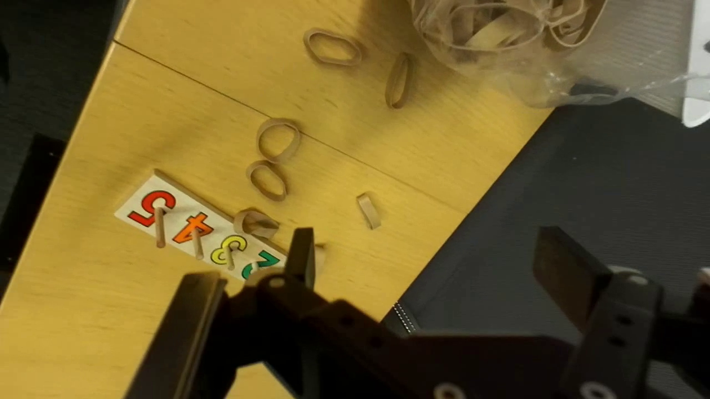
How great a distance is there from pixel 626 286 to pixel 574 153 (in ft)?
1.595

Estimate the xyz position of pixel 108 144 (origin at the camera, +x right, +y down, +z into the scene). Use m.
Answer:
(-0.200, -0.045, 0.331)

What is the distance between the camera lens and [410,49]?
1.278ft

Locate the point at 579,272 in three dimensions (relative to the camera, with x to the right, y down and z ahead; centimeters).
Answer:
(7.1, 2.3, 12.8)

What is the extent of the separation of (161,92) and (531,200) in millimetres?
471

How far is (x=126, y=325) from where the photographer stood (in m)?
0.439

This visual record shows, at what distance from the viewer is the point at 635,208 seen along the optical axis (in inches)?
18.53

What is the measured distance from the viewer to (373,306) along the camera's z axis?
59.7 cm

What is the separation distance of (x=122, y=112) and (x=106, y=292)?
0.638ft

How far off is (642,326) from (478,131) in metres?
0.422

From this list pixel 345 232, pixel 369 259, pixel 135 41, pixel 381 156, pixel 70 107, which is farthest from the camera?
pixel 70 107

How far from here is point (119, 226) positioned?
14.71 inches

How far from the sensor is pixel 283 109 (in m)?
0.374

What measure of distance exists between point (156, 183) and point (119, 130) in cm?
5.2

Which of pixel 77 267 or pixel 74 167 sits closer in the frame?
pixel 74 167

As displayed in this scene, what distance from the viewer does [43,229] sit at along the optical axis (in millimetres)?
347

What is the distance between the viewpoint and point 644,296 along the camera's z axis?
10.1 cm

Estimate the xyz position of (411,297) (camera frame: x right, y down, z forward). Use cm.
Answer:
(8.9, 15.5, 63.8)

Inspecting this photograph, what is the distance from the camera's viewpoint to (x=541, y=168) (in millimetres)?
556

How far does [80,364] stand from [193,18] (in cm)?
38.8

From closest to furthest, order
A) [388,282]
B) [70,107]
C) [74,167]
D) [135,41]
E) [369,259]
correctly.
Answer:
[135,41], [74,167], [369,259], [388,282], [70,107]

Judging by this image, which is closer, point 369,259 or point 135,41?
point 135,41

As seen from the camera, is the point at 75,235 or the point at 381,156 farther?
the point at 381,156
